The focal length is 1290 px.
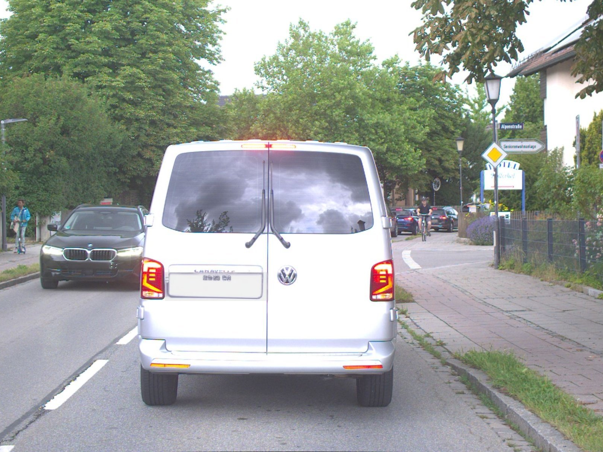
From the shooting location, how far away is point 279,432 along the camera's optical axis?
28.4 feet

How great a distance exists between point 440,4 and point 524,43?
63.2 inches

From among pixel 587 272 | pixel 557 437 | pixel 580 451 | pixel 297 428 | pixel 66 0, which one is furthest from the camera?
pixel 66 0

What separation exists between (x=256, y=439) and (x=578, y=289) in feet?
43.7

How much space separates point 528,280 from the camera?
76.1 feet

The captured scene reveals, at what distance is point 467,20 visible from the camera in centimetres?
1217

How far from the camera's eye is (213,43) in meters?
61.3

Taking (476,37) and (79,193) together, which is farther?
(79,193)

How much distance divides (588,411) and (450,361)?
3.90 m

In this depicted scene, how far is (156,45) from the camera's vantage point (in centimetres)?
5685

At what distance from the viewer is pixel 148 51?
188ft

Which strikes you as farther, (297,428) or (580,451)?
(297,428)

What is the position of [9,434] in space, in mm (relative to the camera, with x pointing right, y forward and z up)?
(-1913, 8434, -1361)

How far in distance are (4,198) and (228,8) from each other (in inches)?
1241

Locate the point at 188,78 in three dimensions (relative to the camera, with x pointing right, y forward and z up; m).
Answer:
(-5.04, 57.66, 6.56)

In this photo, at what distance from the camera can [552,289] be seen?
21.2 m

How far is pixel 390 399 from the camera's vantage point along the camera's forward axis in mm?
9022

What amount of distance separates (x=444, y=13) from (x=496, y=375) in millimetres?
3898

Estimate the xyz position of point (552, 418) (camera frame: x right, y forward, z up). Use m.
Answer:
(1.62, 8.37, -1.23)

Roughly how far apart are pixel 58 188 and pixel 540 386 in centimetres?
3653

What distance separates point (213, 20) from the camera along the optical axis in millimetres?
60289

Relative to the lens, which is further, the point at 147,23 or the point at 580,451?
the point at 147,23

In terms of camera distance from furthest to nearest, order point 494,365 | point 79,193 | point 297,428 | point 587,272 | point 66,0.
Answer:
point 66,0
point 79,193
point 587,272
point 494,365
point 297,428
